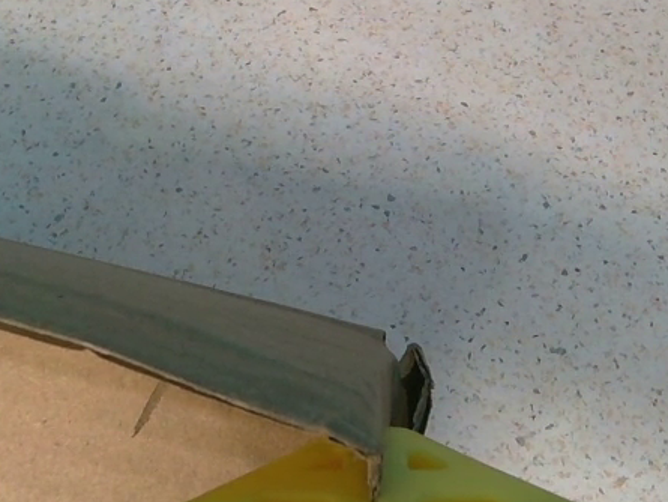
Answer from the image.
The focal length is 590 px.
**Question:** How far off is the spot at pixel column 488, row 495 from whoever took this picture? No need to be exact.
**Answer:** 7 cm

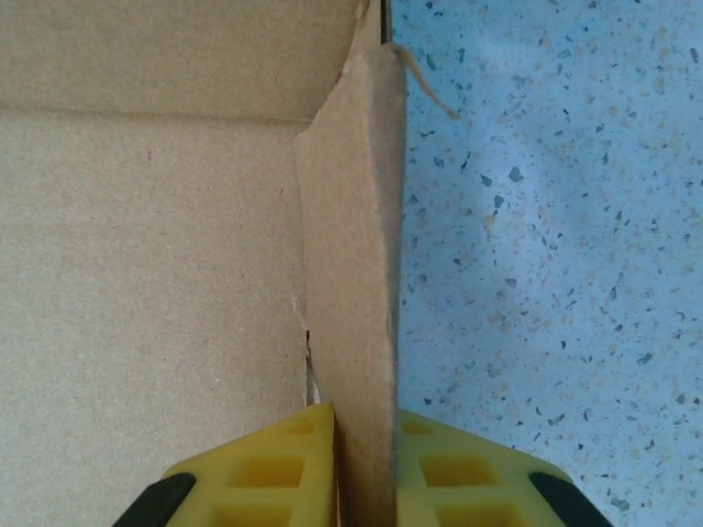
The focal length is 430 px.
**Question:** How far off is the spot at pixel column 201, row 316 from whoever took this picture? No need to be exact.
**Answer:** 10 cm

